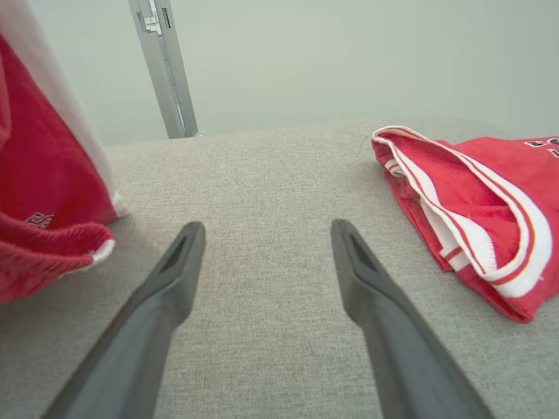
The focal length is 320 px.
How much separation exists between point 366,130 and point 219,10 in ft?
1.305

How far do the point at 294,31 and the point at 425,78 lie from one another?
0.303 meters

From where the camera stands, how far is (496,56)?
68.5cm

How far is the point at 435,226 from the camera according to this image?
232mm

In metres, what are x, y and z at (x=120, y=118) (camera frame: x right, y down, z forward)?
(-0.351, -0.202, 0.668)

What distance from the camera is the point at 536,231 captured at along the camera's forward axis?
8.06 inches

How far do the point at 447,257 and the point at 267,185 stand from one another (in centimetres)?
15.9

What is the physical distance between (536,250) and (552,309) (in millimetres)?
37

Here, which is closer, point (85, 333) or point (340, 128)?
point (85, 333)

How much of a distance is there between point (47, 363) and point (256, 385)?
12.2 cm

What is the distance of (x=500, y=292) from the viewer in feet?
0.595

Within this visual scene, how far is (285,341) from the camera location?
7.22 inches

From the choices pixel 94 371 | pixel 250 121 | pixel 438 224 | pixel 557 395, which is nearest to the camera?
pixel 94 371

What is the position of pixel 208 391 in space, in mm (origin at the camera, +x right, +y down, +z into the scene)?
(-37, 95, 163)

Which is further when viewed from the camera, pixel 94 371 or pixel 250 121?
pixel 250 121

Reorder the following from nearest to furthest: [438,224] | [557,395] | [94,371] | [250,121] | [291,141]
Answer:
1. [94,371]
2. [557,395]
3. [438,224]
4. [291,141]
5. [250,121]

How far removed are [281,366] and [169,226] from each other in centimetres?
14.4

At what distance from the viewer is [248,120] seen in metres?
0.716

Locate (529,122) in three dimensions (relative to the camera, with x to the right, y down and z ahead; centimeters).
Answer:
(60.9, -21.3, 79.9)

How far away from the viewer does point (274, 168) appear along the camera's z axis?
32.7 cm

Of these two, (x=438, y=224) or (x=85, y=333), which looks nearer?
(x=85, y=333)

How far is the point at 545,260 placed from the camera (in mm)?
192

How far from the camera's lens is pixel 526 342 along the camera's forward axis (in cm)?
18.1
